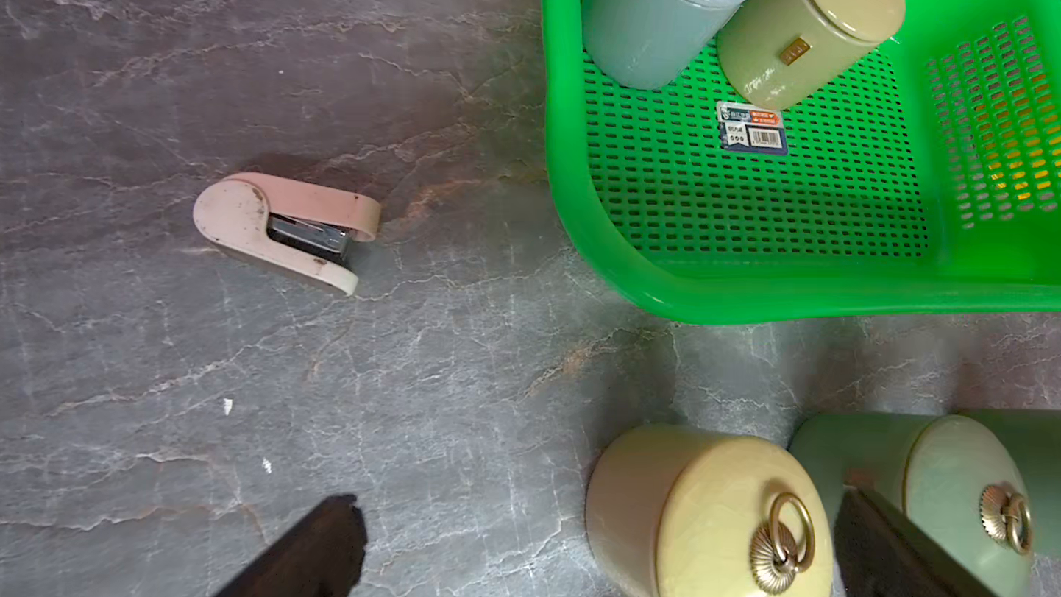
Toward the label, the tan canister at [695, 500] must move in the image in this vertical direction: up.
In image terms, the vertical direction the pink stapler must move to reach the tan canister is down.
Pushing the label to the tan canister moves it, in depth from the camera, closer
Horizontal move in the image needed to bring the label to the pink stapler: left.
